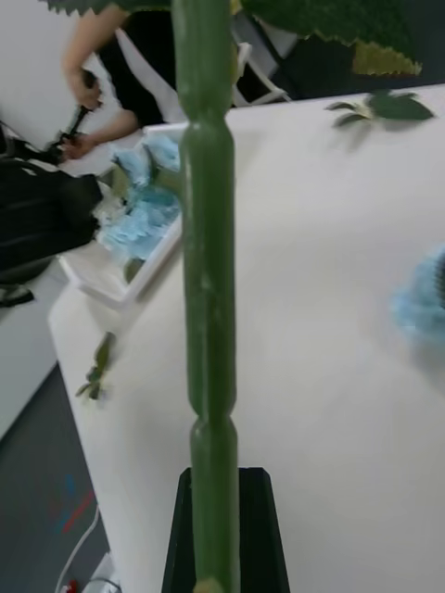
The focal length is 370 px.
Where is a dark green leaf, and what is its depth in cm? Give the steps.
Position in the image: (102, 355)
Edges: (98, 371), (109, 332)
Span in pixels = √((109 - 98)² + (371 - 332)²) = 41 px
True span ≈ 8.2 cm
Distance = focal length × true span / span in pixels = 370 × 8.2 / 41 = 74.0 cm
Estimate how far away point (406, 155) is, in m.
0.445
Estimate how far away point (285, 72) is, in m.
1.851
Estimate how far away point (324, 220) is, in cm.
48.5
